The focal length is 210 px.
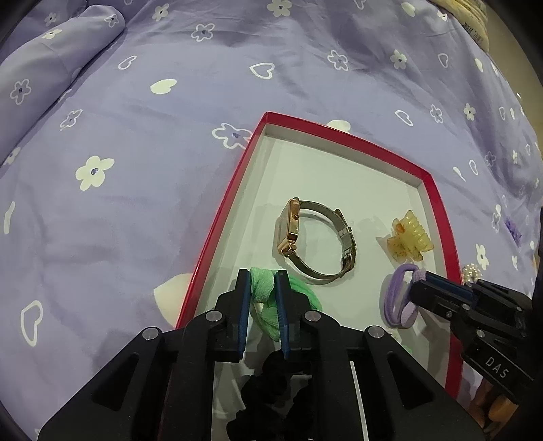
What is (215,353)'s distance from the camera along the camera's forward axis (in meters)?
0.065

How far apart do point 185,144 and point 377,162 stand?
0.204 m

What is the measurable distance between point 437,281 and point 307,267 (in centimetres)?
10.4

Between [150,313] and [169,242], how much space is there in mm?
50

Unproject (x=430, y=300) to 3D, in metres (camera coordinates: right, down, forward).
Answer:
(0.120, 0.055, 0.106)

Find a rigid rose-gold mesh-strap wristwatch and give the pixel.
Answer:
(316, 237)

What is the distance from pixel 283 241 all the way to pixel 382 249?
0.095m

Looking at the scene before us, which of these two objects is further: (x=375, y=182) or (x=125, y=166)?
(x=375, y=182)

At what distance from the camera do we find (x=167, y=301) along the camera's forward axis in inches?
4.48

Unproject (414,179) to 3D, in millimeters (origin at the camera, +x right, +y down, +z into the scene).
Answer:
(189, -54, 205)

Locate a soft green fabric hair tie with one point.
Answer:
[268, 295]

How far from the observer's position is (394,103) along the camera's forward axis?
10.53 inches

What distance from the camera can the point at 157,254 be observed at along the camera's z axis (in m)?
0.127

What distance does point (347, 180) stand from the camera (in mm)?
193

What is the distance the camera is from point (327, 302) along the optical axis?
13.2cm

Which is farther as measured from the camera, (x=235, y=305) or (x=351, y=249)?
(x=351, y=249)

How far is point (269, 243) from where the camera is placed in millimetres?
148

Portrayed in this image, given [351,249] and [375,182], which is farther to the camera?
[375,182]

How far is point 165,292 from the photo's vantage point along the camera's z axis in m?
0.117

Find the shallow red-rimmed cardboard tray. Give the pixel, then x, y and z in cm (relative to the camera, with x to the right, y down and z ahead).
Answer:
(438, 210), at (19.5, -1.4, 17.1)
